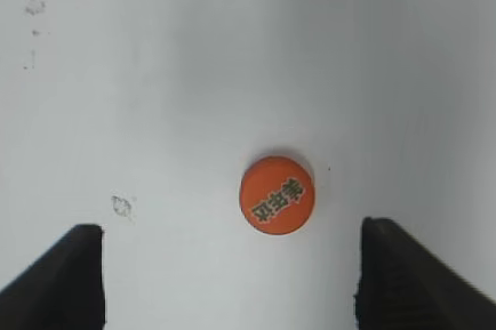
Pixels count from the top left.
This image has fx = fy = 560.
will need to grip the cap, how wide is it
In cm, please. 2.9 centimeters
How far into the scene is the cap, counting from the camera (cm)? 21.4 centimeters
